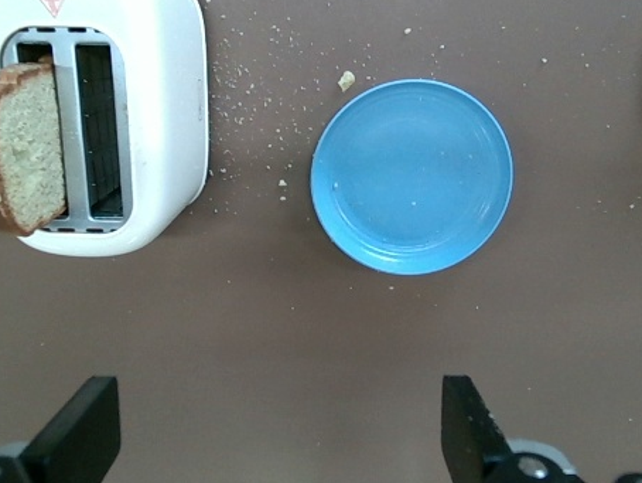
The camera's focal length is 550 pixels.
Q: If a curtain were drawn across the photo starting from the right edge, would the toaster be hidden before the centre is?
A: no
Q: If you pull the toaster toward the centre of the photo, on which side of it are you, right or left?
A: right
